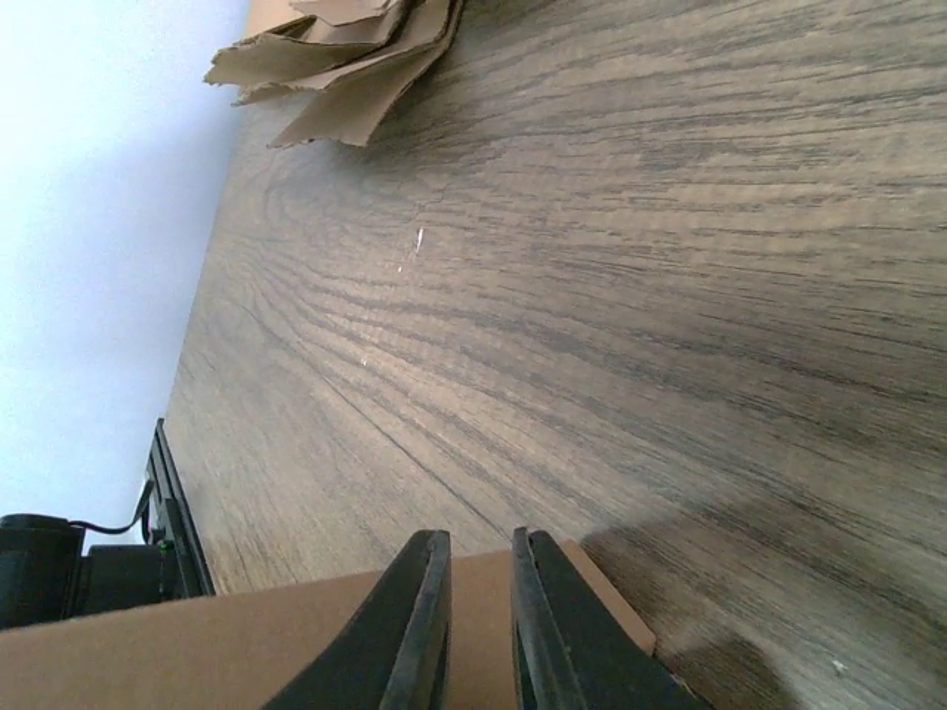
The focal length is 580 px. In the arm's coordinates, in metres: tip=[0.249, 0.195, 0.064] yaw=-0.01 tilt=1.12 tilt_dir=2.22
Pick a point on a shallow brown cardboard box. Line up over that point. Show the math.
Shallow brown cardboard box: at (222, 651)
Going straight down, the gripper lands at: (677, 565)
Offset right in the picture ≈ -0.014 m
Offset up in the picture ≈ -0.013 m
Picture right, in the arm's axes = (cos(yaw), sin(yaw)) = (cos(-0.01), sin(-0.01)) = (1.000, -0.010)
Picture up, in the arm's axes = (-sin(yaw), cos(yaw)) = (0.010, 1.000)
Move = offset right × picture right + offset up × picture up = -0.014 × (1.000, -0.010) + (-0.013) × (0.010, 1.000) = (-0.014, -0.013) m
Target = tip + move = (0.249, 0.195) + (-0.014, -0.013) = (0.235, 0.182) m
Distance to move = √((-0.014)² + (-0.013)²) = 0.019 m
Already lined up (within 0.02 m)? 0.019 < 0.02, so yes
